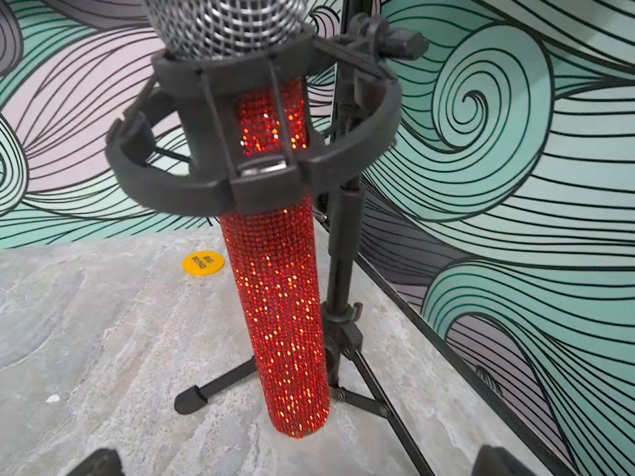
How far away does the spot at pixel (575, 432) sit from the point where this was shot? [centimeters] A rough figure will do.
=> The depth is 30 centimeters.
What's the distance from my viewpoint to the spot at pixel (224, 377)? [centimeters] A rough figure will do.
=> I'd say 26 centimeters.
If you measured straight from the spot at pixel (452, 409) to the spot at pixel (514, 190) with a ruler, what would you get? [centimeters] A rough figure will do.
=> Around 18 centimeters, point to point.
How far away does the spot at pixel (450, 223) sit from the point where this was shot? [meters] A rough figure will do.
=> The depth is 0.40 meters.
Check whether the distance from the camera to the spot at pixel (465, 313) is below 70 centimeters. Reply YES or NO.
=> YES
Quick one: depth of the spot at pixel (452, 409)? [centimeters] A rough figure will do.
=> Approximately 28 centimeters.
